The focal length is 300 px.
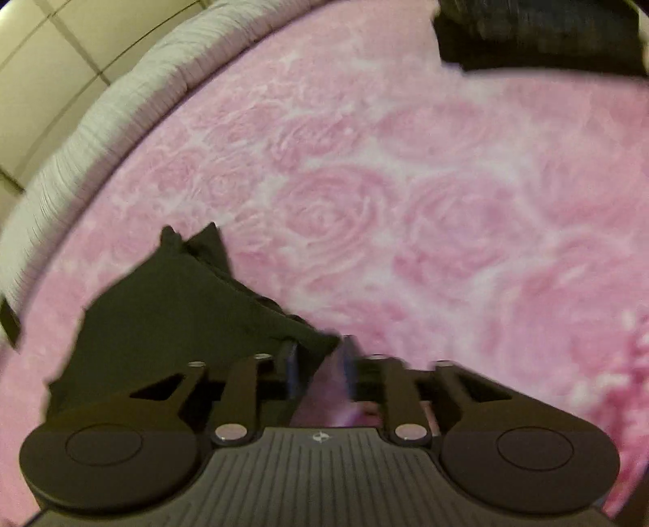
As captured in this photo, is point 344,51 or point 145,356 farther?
point 344,51

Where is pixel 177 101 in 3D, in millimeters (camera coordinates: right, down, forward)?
(-372, -447, 610)

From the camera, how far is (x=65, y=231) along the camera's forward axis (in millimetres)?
531

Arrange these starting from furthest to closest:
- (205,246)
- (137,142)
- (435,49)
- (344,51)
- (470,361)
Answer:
(137,142) > (344,51) > (435,49) > (205,246) > (470,361)

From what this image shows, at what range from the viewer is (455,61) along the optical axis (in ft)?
0.992

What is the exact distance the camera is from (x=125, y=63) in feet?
3.919

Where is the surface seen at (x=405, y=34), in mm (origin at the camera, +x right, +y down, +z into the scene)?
(146, -437, 400)

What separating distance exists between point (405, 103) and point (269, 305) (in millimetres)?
271

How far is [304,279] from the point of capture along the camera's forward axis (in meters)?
0.243

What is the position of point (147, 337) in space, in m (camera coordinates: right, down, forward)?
(-0.167, 0.056, 0.249)

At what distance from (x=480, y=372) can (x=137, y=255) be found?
1.402 feet

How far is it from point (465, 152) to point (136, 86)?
2.477 feet

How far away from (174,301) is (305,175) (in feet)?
0.593

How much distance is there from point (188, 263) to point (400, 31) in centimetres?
54.2

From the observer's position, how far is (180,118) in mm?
554

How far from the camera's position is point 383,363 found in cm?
9.7

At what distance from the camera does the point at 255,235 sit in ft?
0.951

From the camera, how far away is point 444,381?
0.261ft

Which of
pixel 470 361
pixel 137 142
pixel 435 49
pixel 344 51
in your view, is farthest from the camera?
pixel 137 142

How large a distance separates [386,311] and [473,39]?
0.379 m

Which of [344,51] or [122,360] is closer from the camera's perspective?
[122,360]

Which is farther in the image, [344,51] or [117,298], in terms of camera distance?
[344,51]

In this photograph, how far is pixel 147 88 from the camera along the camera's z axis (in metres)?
0.535
